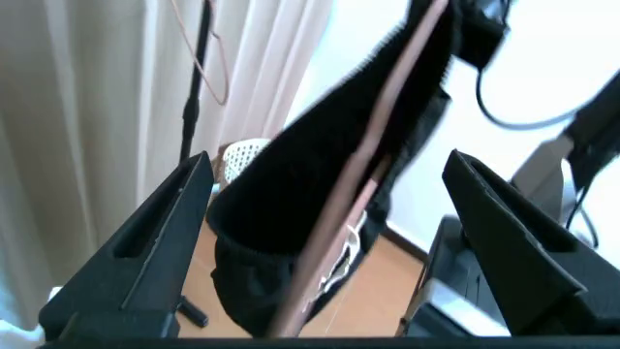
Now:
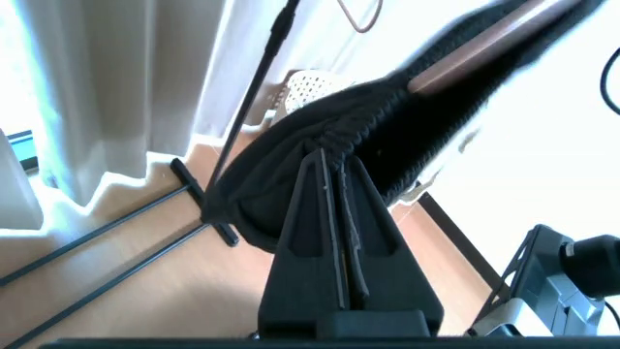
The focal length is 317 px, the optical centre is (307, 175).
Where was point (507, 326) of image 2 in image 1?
[426, 305]
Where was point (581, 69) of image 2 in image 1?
[458, 87]
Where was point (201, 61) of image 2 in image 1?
[132, 157]
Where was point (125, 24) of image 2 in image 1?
[52, 142]
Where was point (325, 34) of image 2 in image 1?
[245, 108]
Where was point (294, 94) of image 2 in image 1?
[233, 165]
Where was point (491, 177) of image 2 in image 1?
[427, 192]
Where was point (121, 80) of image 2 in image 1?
[57, 192]
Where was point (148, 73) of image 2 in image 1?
[83, 179]
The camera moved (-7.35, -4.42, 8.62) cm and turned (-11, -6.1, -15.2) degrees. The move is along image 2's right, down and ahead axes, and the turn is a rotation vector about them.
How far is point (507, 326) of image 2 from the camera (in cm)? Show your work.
In image 1: (426, 305)
Lens distortion: small
Corrected for the turn = (426, 305) rotated by (11, 6.1, 15.2) degrees = (426, 272)
Shift in x = 426 − 507 = -81 px
Pixels from centre = 426 − 307 = 119 px
Depth = (focal length × move right − pixels from centre × move ahead) ÷ shift = (317 × (-7.35) − 119 × 8.62) ÷ (-81) = (-2329.95 − 1025.78) ÷ (-81) = -3355.73 ÷ (-81) = 41.4 cm
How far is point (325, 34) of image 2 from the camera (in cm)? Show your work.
In image 1: (245, 108)
Lens distortion: small
Corrected for the turn = (245, 108) rotated by (11, 6.1, 15.2) degrees = (305, 32)
Shift in x = 305 − 325 = -20 px
Pixels from centre = 305 − 307 = -2 px
Depth = (focal length × move right − pixels from centre × move ahead) ÷ shift = (317 × (-7.35) − (-2) × 8.62) ÷ (-20) = (-2329.95 − (-17.24)) ÷ (-20) = -2312.71 ÷ (-20) = 115.6 cm
